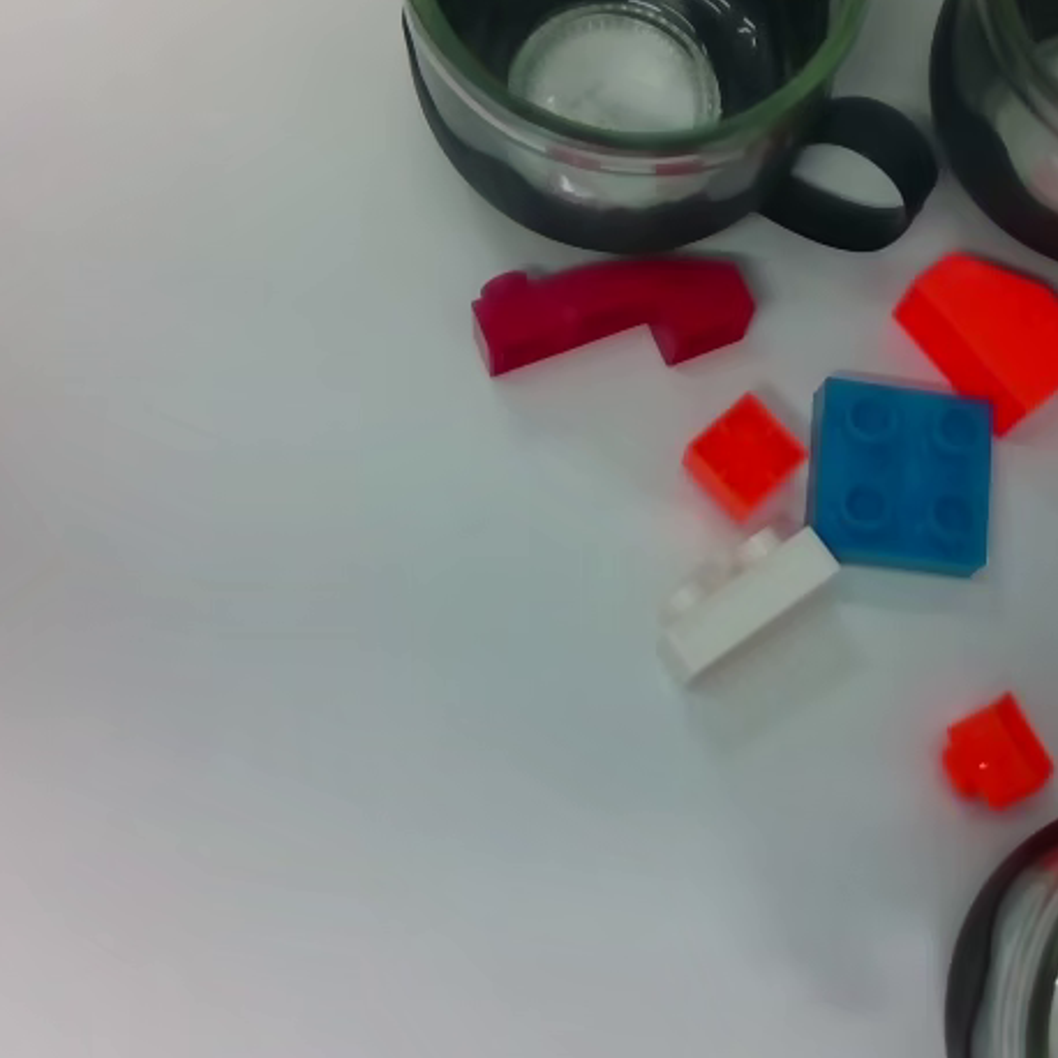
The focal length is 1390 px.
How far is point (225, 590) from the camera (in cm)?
24.2
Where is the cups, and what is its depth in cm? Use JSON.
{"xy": [624, 70], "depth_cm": 27.4}
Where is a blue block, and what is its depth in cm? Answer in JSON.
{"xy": [904, 474], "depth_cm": 25.0}
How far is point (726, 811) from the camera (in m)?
0.24
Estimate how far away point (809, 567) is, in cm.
24.1
